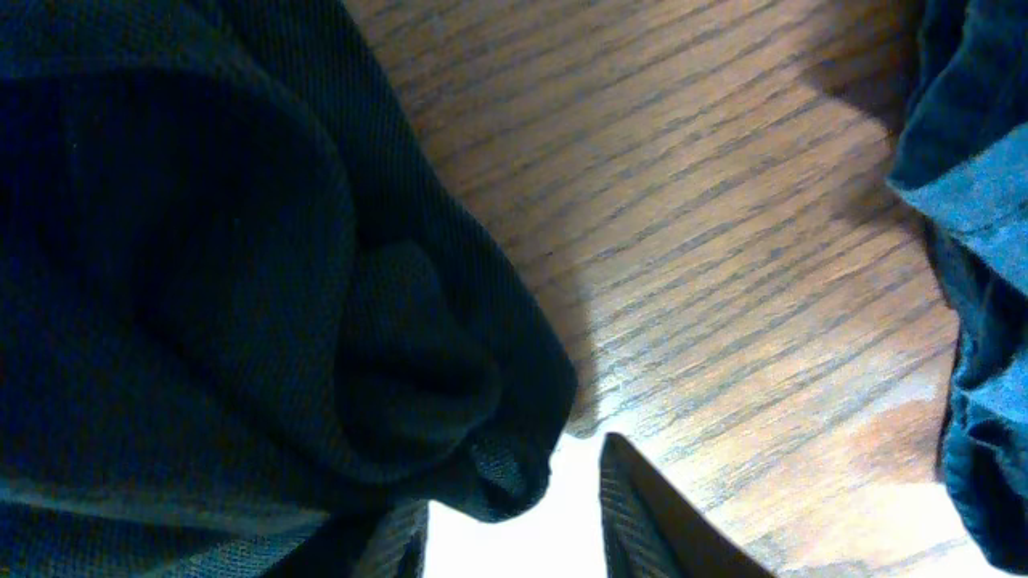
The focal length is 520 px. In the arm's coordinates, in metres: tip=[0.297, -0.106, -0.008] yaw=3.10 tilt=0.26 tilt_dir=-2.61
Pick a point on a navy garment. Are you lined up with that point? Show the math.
Navy garment: pixel (958, 177)
Spot straight below the gripper: (508, 478)
Offset right in the image ≈ 0.056 m
Offset up in the image ≈ 0.055 m
Image right, in the arm's axes = (cos(yaw), sin(yaw)) = (cos(3.10), sin(3.10)) = (-0.999, 0.042)
Image up, in the arm's axes = (-sin(yaw), cos(yaw)) = (-0.042, -0.999)
Move = offset right × image right + offset up × image up = 0.056 × (-0.999, 0.042) + 0.055 × (-0.042, -0.999) = (-0.058, -0.053) m
New position = tip + move = (0.297, -0.106) + (-0.058, -0.053) = (0.239, -0.159) m
Distance to move = √((-0.058)² + (-0.053)²) = 0.079 m
Lined up (within 0.02 m)? 0.079 ≥ 0.02, so no
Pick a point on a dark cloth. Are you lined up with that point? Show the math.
Dark cloth: pixel (286, 371)
Spot straight below the gripper: (508, 478)
Offset right in the image ≈ -0.033 m
Offset up in the image ≈ 0.030 m
Image right, in the arm's axes = (cos(yaw), sin(yaw)) = (cos(3.10), sin(3.10)) = (-0.999, 0.042)
Image up, in the arm's axes = (-sin(yaw), cos(yaw)) = (-0.042, -0.999)
Move = offset right × image right + offset up × image up = -0.033 × (-0.999, 0.042) + 0.030 × (-0.042, -0.999) = (0.032, -0.031) m
New position = tip + move = (0.297, -0.106) + (0.032, -0.031) = (0.329, -0.137) m
Distance to move = √(0.032² + (-0.031)²) = 0.045 m
Lined up (within 0.02 m)? 0.045 ≥ 0.02, so no
